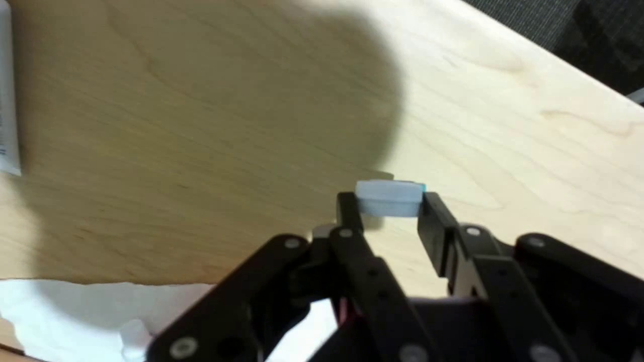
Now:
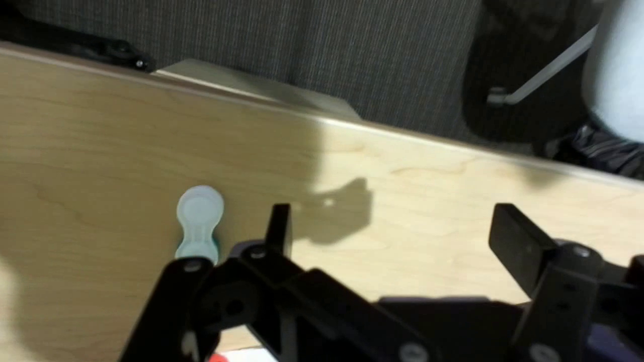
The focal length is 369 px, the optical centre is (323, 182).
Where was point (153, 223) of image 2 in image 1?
[237, 101]
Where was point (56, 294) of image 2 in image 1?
[99, 161]
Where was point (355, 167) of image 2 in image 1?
[500, 92]
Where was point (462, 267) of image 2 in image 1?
hidden
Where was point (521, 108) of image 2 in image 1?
hidden
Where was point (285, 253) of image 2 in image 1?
on the gripper
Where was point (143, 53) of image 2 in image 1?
out of view
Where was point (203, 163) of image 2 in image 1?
[321, 36]
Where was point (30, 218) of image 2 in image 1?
[95, 53]
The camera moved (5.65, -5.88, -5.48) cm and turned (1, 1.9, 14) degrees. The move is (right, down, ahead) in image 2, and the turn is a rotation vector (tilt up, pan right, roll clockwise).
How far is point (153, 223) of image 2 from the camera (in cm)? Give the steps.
Same point in image 1: (237, 101)
Lens distortion: small
With the camera's turn undone = (237, 101) rotated by (-1, -1.9, -14) degrees = (208, 132)
Disparity in y = 132 - 223 = -91 px
Pixels from centre = 132 - 182 = -50 px
Depth = (focal length * move down - pixels from centre * move ahead) / disparity = (369 * (-5.88) - (-50) * (-5.48)) / (-91) = (-2169.72 - 274) / (-91) = -2443.72 / (-91) = 26.9 cm
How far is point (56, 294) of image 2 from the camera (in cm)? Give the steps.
Same point in image 1: (99, 161)
Lens distortion: small
With the camera's turn undone = (99, 161) rotated by (-1, -1.9, -14) degrees = (84, 225)
Disparity in y = 225 - 294 = -69 px
Pixels from centre = 225 - 182 = 43 px
Depth = (focal length * move down - pixels from centre * move ahead) / disparity = (369 * (-5.88) - 43 * (-5.48)) / (-69) = (-2169.72 - (-235.64)) / (-69) = -1934.08 / (-69) = 28.0 cm
